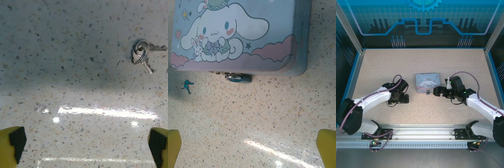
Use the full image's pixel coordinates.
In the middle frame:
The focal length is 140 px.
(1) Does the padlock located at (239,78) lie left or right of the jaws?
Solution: left
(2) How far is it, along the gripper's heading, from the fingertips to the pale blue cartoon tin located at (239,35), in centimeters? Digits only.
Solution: 6.9
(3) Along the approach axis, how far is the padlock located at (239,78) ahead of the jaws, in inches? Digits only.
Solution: 3.8
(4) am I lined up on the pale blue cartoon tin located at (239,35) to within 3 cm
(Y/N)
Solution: N
